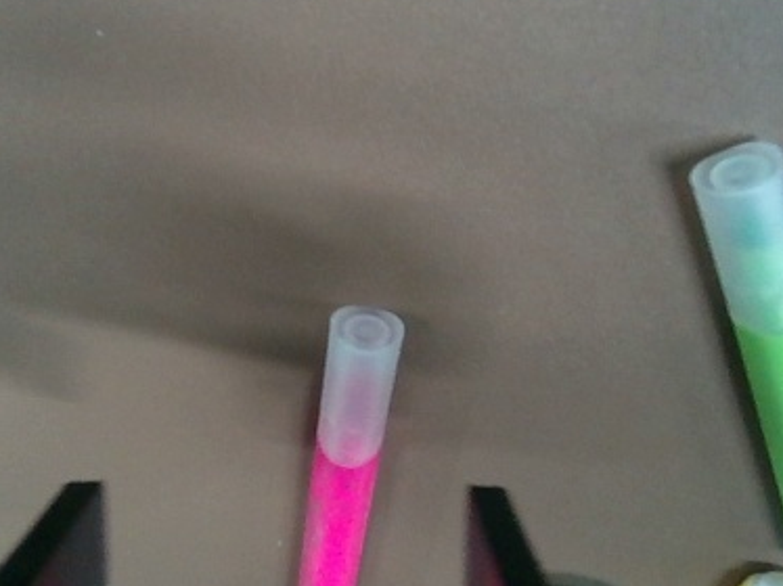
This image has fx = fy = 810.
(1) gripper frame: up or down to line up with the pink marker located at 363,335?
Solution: up
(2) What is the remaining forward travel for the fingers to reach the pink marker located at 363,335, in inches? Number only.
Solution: 0.3
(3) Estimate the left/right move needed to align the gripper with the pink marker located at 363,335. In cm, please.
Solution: 1.6 to the right
